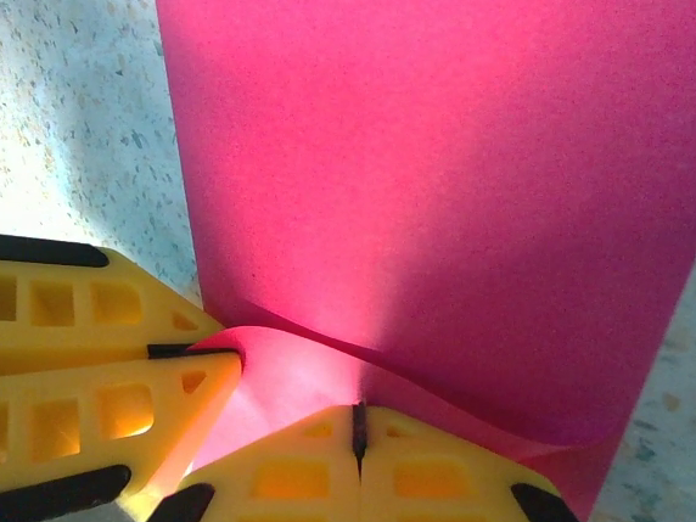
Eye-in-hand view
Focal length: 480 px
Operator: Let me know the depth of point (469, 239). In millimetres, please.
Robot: 70 millimetres or so.
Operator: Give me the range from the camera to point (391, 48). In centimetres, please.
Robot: It's 6.8 centimetres away.
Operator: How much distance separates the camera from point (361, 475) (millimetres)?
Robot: Approximately 65 millimetres.
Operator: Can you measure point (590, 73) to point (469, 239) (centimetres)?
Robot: About 2.7 centimetres, straight-line.
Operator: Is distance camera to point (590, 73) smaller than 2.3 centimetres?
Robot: No
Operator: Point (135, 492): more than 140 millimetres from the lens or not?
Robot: No
